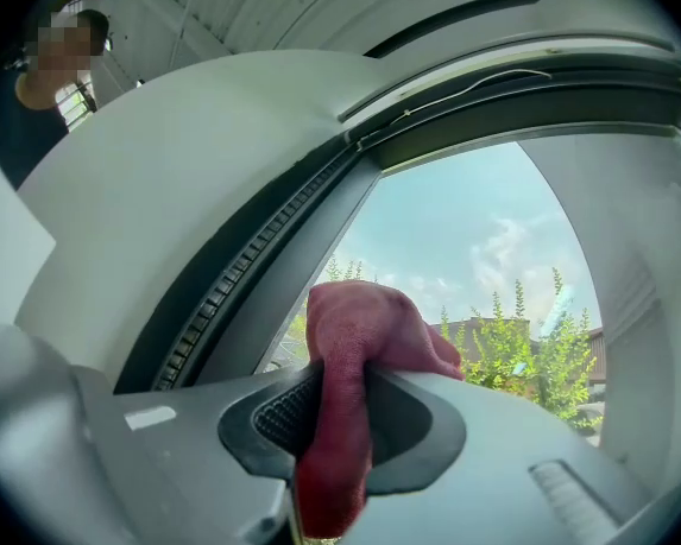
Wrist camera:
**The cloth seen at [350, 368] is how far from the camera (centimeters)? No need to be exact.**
Looks like 9 centimeters.

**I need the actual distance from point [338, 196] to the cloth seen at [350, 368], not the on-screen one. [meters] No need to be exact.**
Best guess: 0.26 meters.

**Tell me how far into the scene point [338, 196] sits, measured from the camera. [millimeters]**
281 millimeters.

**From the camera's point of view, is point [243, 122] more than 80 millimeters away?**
Yes

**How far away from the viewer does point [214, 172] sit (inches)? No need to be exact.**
Somewhere near 7 inches.

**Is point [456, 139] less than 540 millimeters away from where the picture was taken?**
Yes

